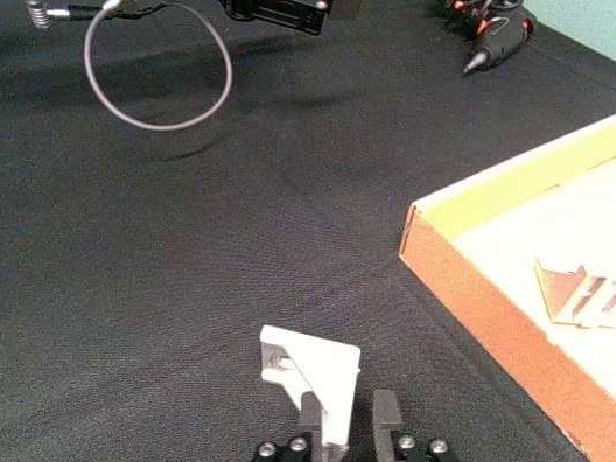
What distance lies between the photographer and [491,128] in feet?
1.134

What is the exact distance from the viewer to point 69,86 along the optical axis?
0.352 meters

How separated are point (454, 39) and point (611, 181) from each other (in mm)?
214

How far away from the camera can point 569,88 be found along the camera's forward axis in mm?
392

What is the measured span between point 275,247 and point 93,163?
135 millimetres

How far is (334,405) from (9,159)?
26.4 cm

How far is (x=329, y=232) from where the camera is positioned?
10.36 inches

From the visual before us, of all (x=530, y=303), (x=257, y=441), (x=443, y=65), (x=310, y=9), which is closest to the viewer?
(x=257, y=441)

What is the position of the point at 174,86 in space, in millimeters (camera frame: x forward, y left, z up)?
(357, 102, 110)

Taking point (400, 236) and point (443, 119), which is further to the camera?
point (443, 119)

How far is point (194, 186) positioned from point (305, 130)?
93 mm

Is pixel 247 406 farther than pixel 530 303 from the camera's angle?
No

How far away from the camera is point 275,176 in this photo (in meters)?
0.294

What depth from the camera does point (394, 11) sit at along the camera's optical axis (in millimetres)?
482

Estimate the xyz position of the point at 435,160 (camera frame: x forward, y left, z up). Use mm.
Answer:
(315, -87, 48)

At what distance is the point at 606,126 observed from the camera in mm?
284

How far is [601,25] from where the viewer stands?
0.687m

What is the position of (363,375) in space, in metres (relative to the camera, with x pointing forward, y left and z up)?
(0.203, -0.025, -0.065)

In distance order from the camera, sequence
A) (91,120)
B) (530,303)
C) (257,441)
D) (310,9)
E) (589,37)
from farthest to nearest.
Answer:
(589,37), (91,120), (310,9), (530,303), (257,441)

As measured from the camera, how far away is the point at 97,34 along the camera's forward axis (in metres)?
0.406

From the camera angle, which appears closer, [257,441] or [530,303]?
[257,441]

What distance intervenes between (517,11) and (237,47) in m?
0.257

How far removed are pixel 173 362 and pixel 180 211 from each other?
0.096 m
